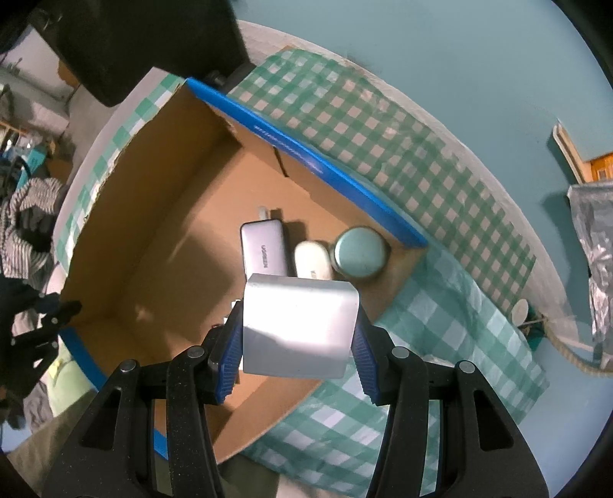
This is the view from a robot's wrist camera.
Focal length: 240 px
What's the range from the camera to the spot at pixel (482, 227) in cm? Just the number.
55.8

What's the range from the camera to the spot at pixel (113, 225) in cm? Just the number.
18.5

What's the range from the camera to the spot at pixel (278, 294) in cm? Just the number.
10.3

What's the range from the camera to the spot at pixel (303, 48) in cm? Just the number.
59.0

What's the range from the camera to the spot at pixel (213, 426) in cm? Just the number.
23.1

What's the range from the camera to the spot at pixel (266, 440) in cm? Just the number.
24.7

How far does the camera sit from the spot at pixel (371, 117) in cm? Just the number.
58.8

